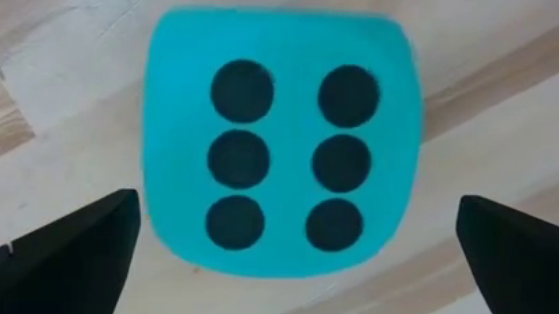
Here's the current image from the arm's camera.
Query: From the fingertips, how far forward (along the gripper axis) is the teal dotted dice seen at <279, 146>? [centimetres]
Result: 1.7
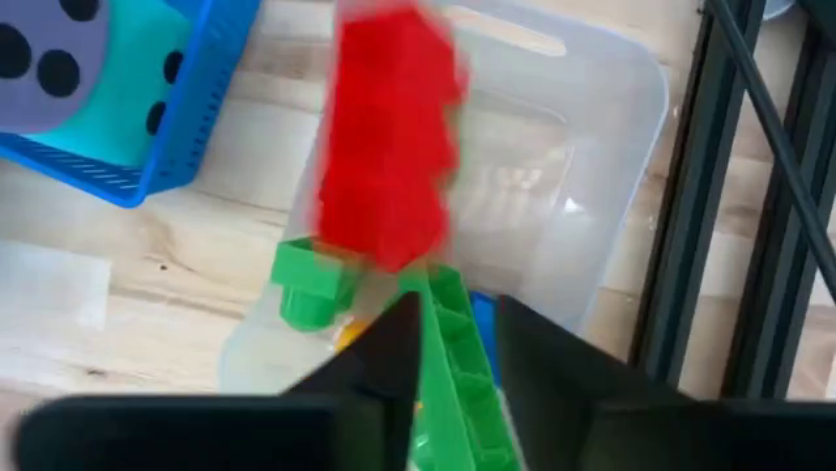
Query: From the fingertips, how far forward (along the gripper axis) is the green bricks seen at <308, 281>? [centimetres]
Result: 7.6
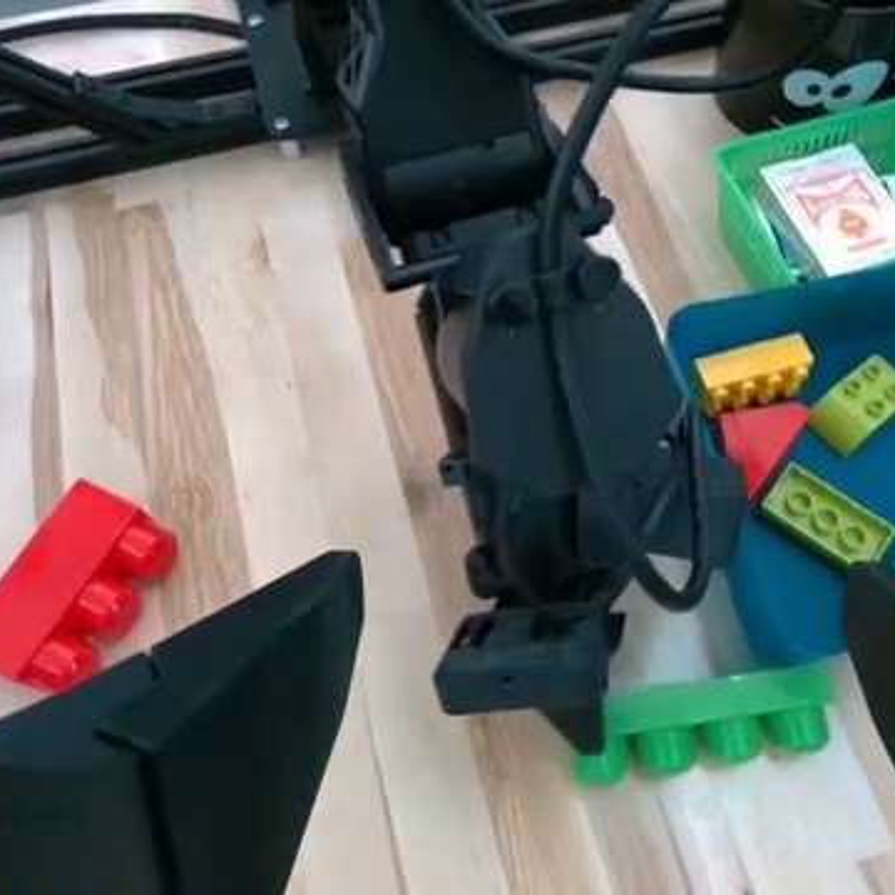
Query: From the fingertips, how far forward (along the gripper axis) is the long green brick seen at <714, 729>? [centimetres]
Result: 20.9
